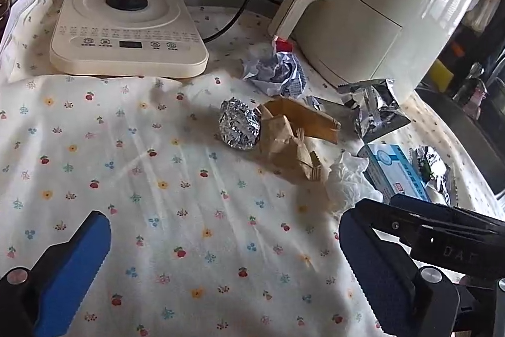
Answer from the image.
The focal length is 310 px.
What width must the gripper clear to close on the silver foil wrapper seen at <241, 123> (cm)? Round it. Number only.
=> 4
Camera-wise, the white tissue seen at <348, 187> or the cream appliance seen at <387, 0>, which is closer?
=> white tissue
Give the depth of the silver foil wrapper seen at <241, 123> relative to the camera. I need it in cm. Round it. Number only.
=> 26
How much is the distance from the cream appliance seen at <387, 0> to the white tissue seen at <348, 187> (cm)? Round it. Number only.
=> 24
